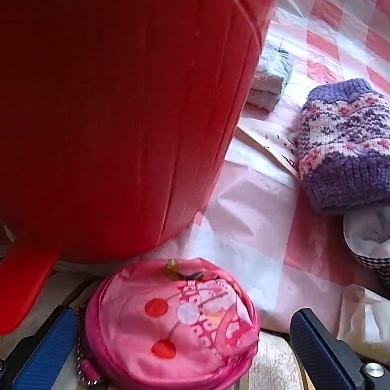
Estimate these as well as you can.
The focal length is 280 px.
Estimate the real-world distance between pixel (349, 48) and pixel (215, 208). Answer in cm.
About 38.0cm

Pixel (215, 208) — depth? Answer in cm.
About 13.7cm

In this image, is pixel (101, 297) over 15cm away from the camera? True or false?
False

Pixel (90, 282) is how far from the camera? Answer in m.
About 0.107m

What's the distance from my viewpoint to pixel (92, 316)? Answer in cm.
About 8.6cm

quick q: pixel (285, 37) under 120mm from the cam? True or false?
False

